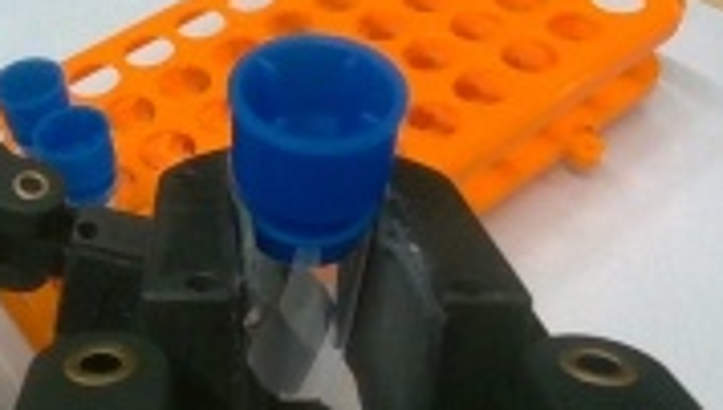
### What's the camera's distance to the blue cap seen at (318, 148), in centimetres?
~6.5 cm

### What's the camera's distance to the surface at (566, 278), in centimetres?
~29.8 cm

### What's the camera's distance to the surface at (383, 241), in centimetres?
~8.6 cm

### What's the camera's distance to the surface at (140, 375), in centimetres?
~6.6 cm

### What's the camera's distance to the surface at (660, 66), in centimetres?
~34.0 cm

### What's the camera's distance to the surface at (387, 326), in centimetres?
~8.5 cm

